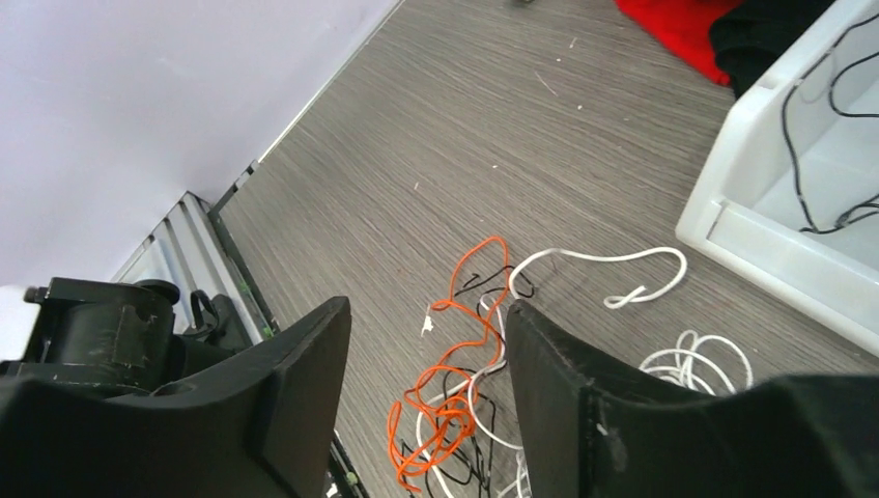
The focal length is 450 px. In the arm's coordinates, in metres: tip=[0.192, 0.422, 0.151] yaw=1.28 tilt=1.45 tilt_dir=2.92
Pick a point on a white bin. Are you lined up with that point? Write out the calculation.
White bin: at (742, 220)
Spot straight below the gripper: (547, 398)
Offset right in the image: about 0.111 m
Offset up in the image: about 0.052 m
Image right, in the arm's axes = (cos(yaw), sin(yaw)) = (cos(1.28), sin(1.28)) = (0.287, 0.958)
Image up, in the arm's axes = (-sin(yaw), cos(yaw)) = (-0.958, 0.287)
Move = offset right * image right + offset up * image up = 0.111 * (0.287, 0.958) + 0.052 * (-0.958, 0.287) = (-0.018, 0.121) m
New position = tip + move = (0.192, 0.422) + (-0.018, 0.121) = (0.174, 0.543) m
Length of the move = sqrt((-0.018)^2 + 0.121^2) = 0.122 m
Lined up (within 0.02 m)? 0.122 >= 0.02, so no
